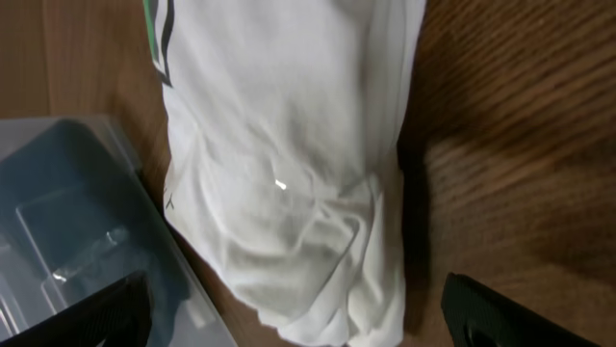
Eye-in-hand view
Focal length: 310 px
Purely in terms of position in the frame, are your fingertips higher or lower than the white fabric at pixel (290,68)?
Lower.

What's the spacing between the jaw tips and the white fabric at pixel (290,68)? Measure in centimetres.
7.0 centimetres.

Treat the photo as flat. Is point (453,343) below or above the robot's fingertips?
Below.

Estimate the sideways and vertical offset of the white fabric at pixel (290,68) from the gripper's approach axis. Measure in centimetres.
Left by 0.5 centimetres; up by 5.9 centimetres.

